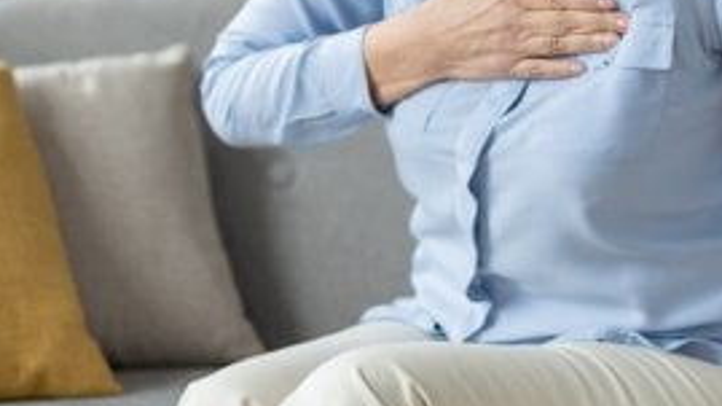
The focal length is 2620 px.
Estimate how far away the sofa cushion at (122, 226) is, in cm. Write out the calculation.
Edges: (100, 57), (176, 367)
True size: about 35.8 cm
Apparent size = sqrt((176 - 100)^2 + (367 - 57)^2) = 319 px
Depth = focal length * true size / apparent size = 2620 * 35.8 / 319 = 294.0 cm
